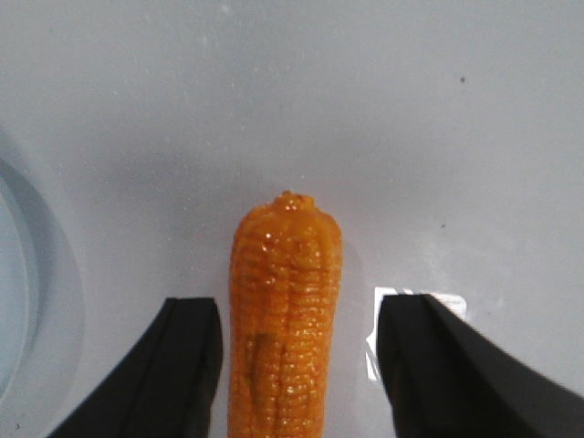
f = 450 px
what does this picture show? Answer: it shows an orange corn cob on a grey surface with two dark gripper fingers at the bottom and part of a pale round object on the left.
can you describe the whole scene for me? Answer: an orange, bumpy corn cob lies on a plain grey surface, running off the bottom of the view between two dark gripper fingers. part of a pale, rounded object shows at the left edge, and there's a white patch partly hidden behind the right finger.
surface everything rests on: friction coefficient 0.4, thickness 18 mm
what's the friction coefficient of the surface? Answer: it's 0.4
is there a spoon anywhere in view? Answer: no, there isn't
Which one's further back, the corn at (285, 274) or pixel (554, 191)? Reply in plain English. Answer: Seen from the camera, of the corn at (285, 274) and pixel (554, 191) the further one is pixel (554, 191).
